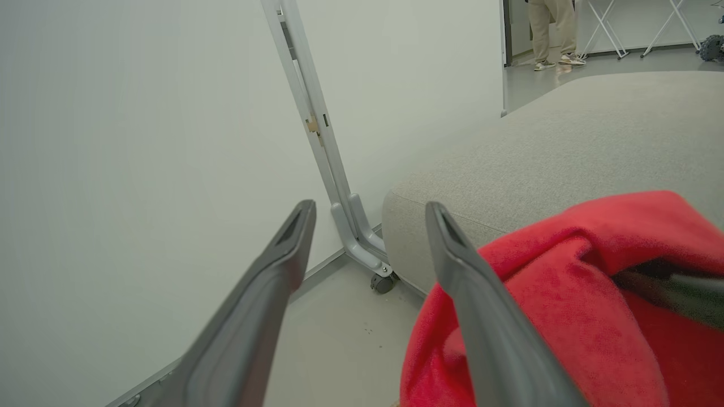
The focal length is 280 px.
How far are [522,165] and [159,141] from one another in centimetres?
72.6

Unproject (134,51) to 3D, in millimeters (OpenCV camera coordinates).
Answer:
(-439, -275, 511)

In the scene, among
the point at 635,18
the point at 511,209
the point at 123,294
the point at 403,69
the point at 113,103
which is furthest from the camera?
the point at 635,18

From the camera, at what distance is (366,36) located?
0.812 m

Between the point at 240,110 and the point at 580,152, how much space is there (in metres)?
0.716

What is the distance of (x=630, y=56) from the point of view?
2.856 metres

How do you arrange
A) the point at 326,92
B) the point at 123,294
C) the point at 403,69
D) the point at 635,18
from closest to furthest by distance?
the point at 123,294 → the point at 326,92 → the point at 403,69 → the point at 635,18

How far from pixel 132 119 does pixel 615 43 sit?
174.90 inches

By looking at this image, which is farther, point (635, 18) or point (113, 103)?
point (635, 18)

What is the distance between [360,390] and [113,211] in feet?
2.071

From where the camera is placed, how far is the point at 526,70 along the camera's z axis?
136.28 inches

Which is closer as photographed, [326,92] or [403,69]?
[326,92]

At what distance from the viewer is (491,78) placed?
1249mm

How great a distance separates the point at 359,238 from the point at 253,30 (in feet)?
2.153

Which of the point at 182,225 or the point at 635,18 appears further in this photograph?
the point at 635,18

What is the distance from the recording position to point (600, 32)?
119.93 inches

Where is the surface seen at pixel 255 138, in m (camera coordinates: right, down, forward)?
(-0.263, -0.139, 0.684)

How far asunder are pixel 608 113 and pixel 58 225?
1.172 metres

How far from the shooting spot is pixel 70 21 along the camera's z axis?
0.444 m

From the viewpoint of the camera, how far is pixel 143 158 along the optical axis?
555 mm

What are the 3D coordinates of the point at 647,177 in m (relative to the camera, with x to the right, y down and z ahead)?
(0.428, -0.025, 0.395)

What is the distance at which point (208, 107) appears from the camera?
23.97 inches

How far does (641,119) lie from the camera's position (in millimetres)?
553
